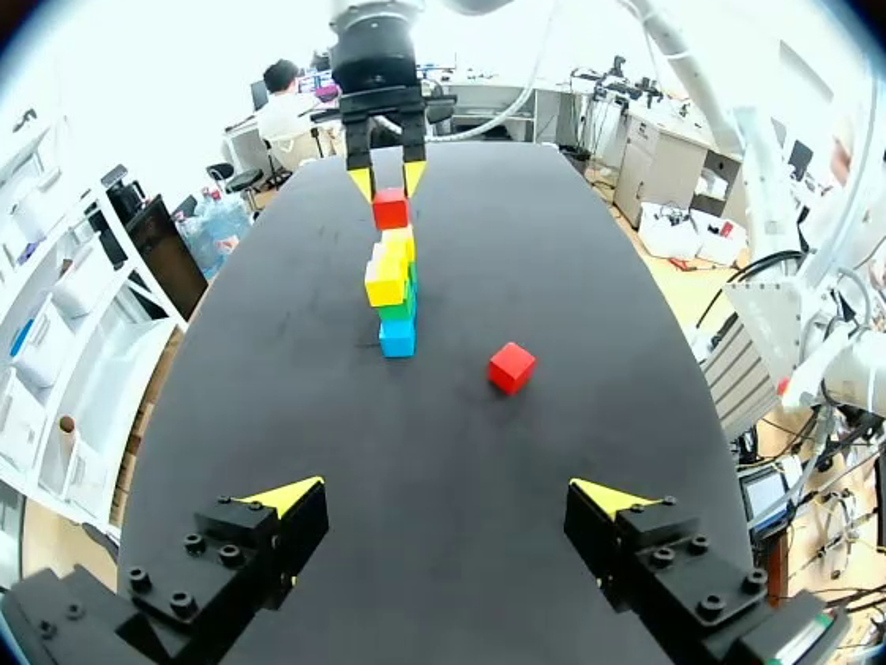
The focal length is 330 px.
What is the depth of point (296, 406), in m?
0.31
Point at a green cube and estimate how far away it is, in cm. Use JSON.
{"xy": [403, 311], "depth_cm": 31.2}
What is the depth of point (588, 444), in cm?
27.1
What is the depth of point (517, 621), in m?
0.19
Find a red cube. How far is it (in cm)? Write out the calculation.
Position in the image: (512, 367)
Endpoints: (494, 384), (527, 351)
Apparent span = sqrt((527 - 494)**2 + (384 - 351)**2) = 47 px
Actual span ~ 4.2 cm
Distance = focal length * actual span / apparent span = 330 * 4.2 / 47 = 29.5 cm
